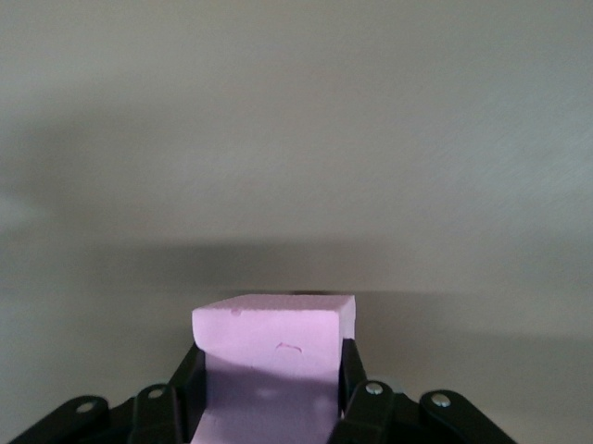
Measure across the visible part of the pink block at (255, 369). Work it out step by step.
Physical span ≈ 5.1 cm
Endpoints: (207, 369), (338, 369)
Span in pixels = 338 − 207 = 131 px
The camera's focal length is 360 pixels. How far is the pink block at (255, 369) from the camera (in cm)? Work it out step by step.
Distance = focal length × physical span / span in pixels = 360 × 5.1 / 131 = 14.0 cm
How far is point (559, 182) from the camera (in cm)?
18.6
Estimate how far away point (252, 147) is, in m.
0.23
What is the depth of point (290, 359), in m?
0.13
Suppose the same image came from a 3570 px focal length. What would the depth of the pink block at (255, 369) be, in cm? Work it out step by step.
Distance = focal length × physical span / span in pixels = 3570 × 5.1 / 131 = 139.0 cm
